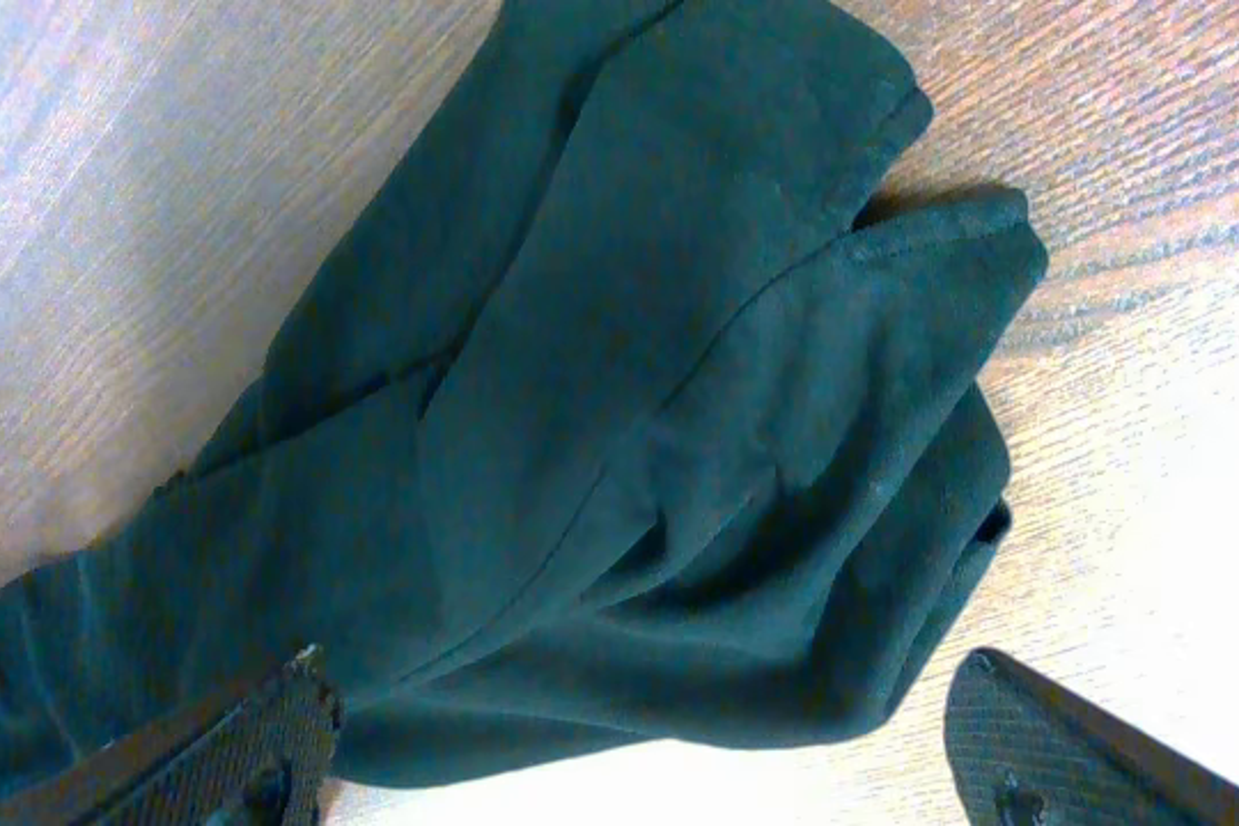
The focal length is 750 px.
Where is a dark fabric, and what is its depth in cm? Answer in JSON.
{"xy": [597, 473], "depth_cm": 22.3}
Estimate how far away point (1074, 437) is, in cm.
19.6
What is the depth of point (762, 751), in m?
0.249
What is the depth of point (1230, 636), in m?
0.188
